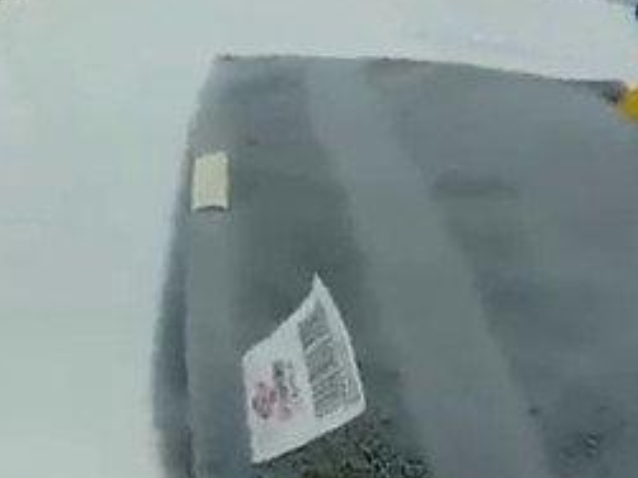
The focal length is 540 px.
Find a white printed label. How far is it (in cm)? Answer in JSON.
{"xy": [306, 392], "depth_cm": 14.3}
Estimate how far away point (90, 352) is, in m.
0.167
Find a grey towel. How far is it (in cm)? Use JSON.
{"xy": [616, 375], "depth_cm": 14.9}
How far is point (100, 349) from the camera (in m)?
0.168
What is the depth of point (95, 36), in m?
0.424
